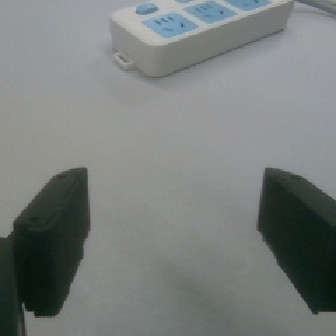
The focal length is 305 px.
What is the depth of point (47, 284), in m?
0.070
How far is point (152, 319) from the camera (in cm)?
12.9
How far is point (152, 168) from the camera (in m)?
0.182
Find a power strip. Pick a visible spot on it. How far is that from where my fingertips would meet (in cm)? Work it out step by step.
Where the fingertips would meet: at (171, 191), depth ≈ 11.2 cm
Power strip: at (202, 27), depth ≈ 23.6 cm
Forward = object depth − fingertip depth = 23.6 − 11.2 = 12.4 cm
Right of the fingertips ≈ 3.4 cm
Down from the fingertips ≈ -11.9 cm
Distance = √(forward² + right² + down²) = √(12.4² + 3.4² + (-11.9)²) = 17.5 cm
